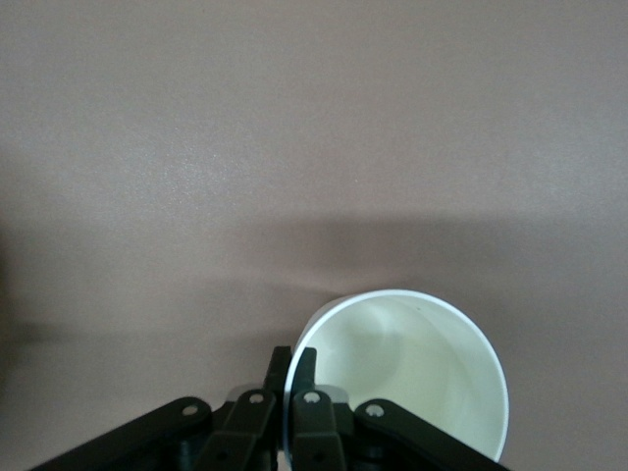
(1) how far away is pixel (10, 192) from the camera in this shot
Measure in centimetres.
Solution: 20.9 centimetres.
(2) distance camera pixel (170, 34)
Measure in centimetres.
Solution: 20.5 centimetres.
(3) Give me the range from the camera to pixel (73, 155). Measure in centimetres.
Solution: 20.9 centimetres.
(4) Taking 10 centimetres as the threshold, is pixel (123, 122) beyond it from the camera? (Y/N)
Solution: Y.
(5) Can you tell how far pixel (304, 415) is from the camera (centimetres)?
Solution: 11.2 centimetres.
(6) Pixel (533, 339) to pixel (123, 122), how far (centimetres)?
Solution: 26.7 centimetres.
